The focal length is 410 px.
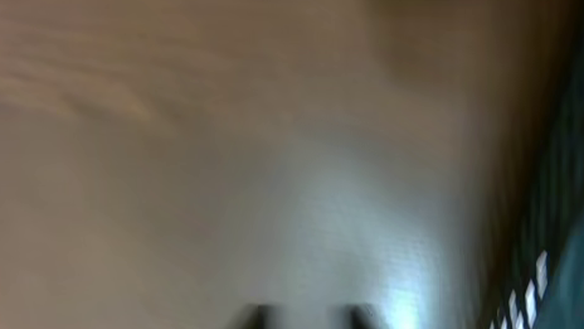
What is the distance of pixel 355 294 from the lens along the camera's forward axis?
0.694 feet

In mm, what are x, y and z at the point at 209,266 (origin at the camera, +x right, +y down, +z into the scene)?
(-47, 58, 232)

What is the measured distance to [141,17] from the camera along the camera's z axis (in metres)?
0.215

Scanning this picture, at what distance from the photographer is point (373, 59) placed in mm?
188

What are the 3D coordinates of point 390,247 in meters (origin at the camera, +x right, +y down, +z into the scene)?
(0.049, 0.042, 0.202)

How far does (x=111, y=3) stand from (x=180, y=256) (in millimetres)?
142

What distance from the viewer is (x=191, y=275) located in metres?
0.237

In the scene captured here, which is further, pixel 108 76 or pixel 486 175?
pixel 108 76

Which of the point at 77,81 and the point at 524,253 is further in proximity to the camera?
the point at 77,81

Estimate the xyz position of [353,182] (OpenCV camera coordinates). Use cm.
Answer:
(3.0, 0.9, 20.1)

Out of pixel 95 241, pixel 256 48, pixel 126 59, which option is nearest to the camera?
pixel 256 48

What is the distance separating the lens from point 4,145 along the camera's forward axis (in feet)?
0.842

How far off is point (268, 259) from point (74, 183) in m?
0.127

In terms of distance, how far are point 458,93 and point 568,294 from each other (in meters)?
0.104

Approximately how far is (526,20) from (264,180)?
0.452 ft

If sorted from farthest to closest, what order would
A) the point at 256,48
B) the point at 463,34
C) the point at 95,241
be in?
the point at 95,241
the point at 256,48
the point at 463,34

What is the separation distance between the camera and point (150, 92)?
22.2cm

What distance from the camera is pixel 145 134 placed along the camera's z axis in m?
0.228

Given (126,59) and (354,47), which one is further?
(126,59)

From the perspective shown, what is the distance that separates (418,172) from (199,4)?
0.134 m

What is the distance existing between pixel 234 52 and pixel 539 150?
5.81 inches

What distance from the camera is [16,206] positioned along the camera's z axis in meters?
0.263

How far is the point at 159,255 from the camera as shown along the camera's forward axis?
0.240 metres
